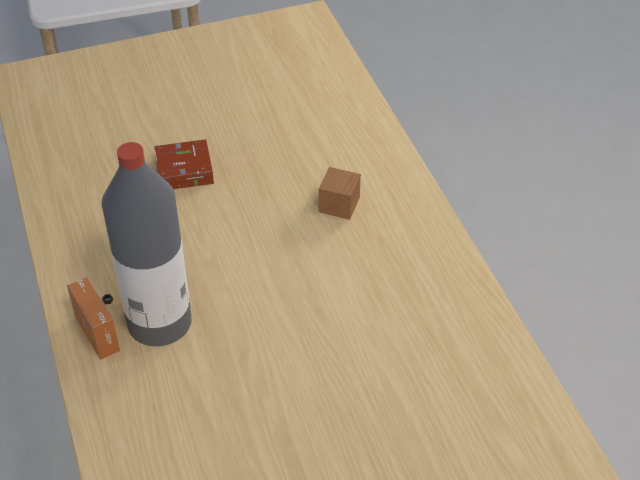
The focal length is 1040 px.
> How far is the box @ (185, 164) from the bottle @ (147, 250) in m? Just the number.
0.36
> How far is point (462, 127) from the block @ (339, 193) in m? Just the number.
1.59
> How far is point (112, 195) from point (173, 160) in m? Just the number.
0.39
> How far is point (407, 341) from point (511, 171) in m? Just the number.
1.61
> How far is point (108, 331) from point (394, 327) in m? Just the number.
0.38
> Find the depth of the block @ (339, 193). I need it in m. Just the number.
1.52
